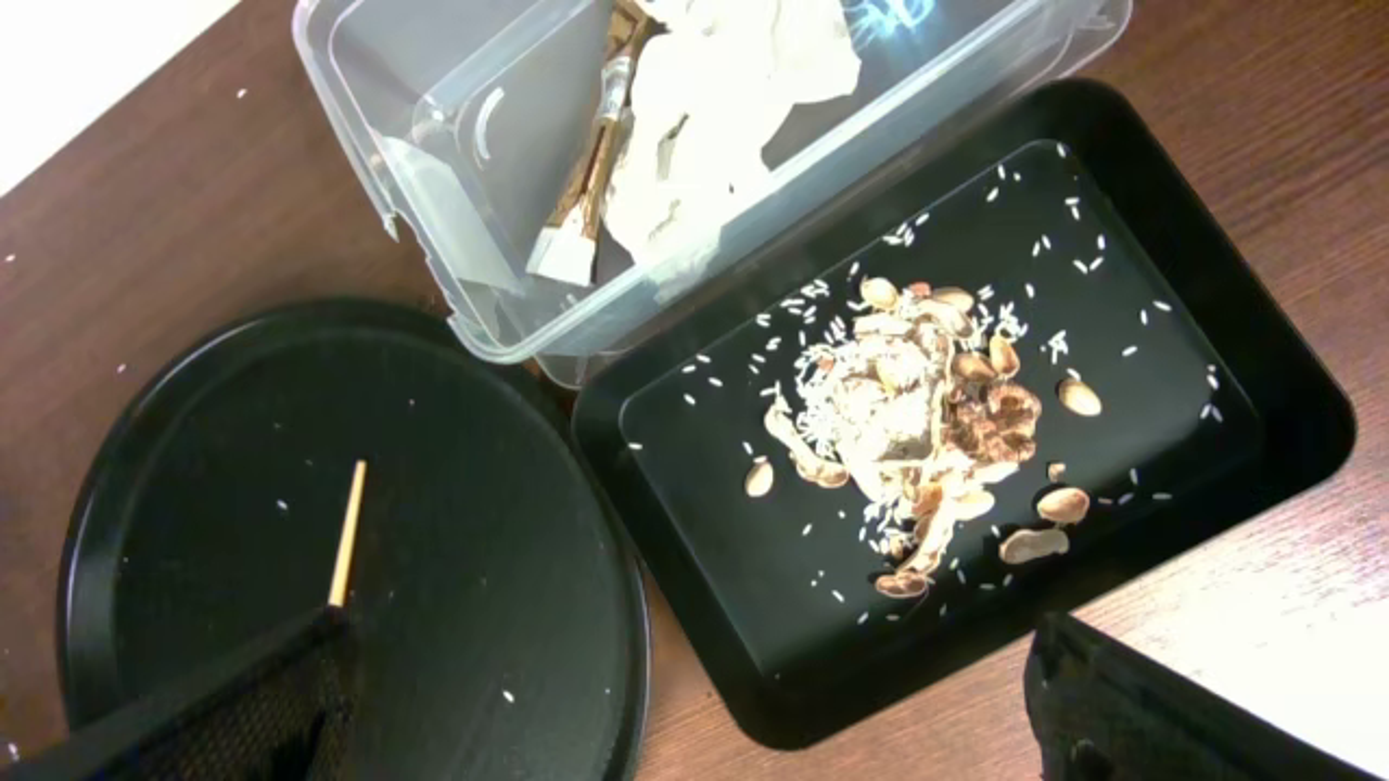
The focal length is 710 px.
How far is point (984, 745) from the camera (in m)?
0.318
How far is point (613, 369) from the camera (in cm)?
34.1
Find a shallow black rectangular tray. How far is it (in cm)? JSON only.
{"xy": [765, 567], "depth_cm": 34.1}
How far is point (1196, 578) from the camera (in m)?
0.303
